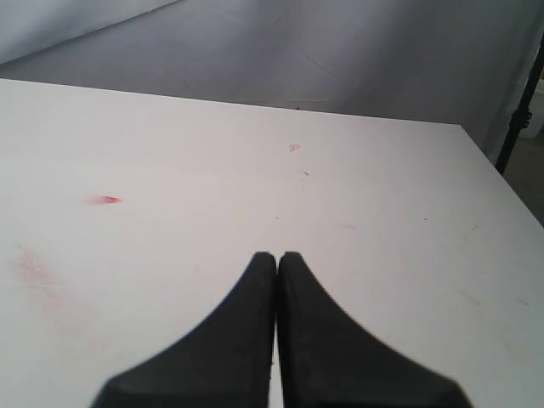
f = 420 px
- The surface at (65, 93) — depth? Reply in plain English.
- Estimated at 63.8 cm.
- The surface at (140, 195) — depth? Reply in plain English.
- Estimated at 44.7 cm.
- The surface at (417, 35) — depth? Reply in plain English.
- Estimated at 91.8 cm.
